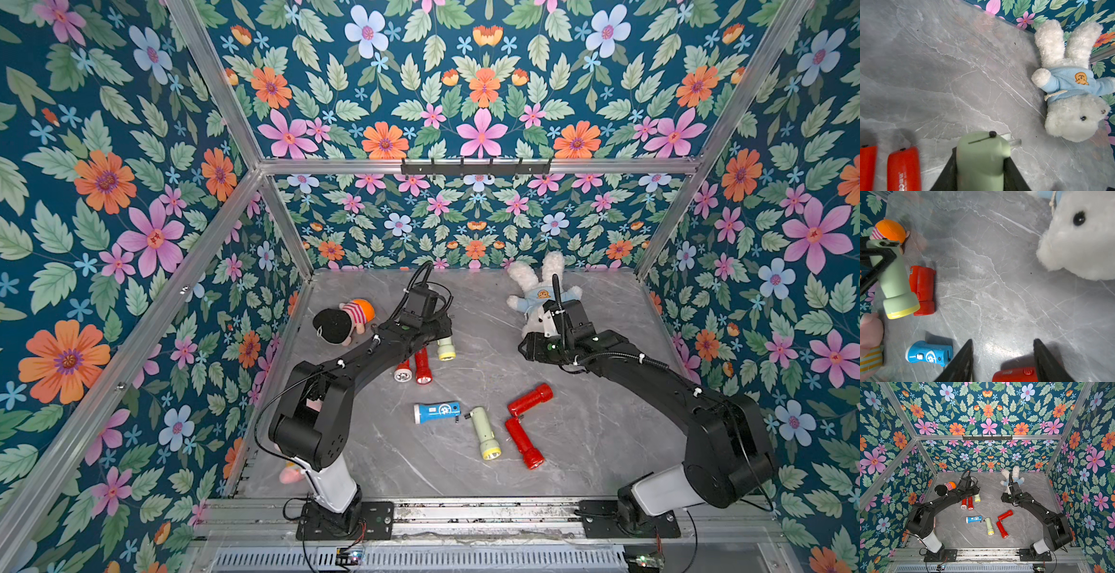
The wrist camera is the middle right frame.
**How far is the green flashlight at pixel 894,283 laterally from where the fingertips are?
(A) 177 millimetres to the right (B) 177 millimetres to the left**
B

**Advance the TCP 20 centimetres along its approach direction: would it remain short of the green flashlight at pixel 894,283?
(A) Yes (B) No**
B

